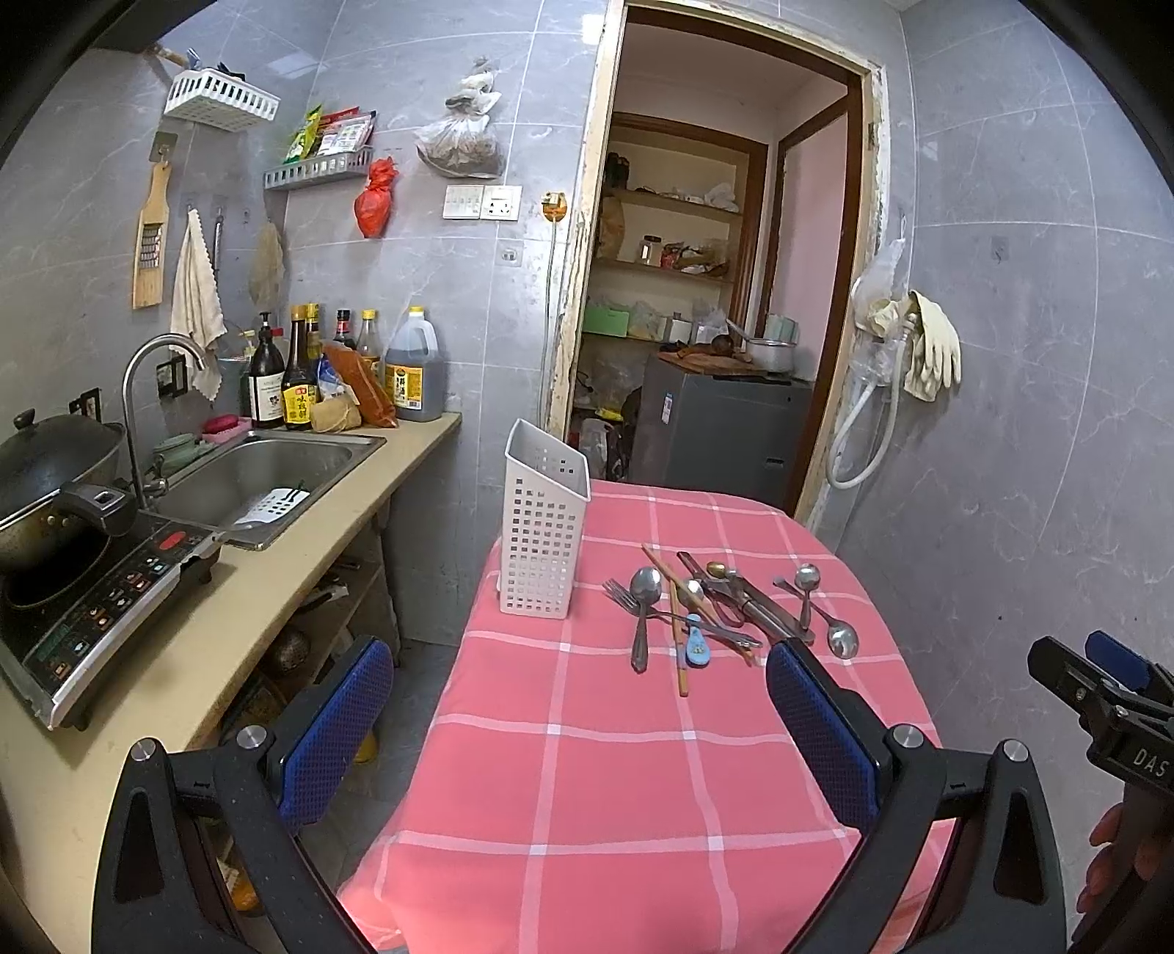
In the real world, how wide is the white perforated plastic basket @ x=548, y=485? Answer in centimeters. Answer: ~7.0 cm
In terms of depth, which comes first from the camera: the white perforated plastic basket @ x=548, y=485 or the pink checked cloth? Answer: The pink checked cloth
So how far is the pink checked cloth @ x=580, y=806 from the white perforated plastic basket @ x=548, y=485? Answer in centimeters. Answer: ~25.0 cm
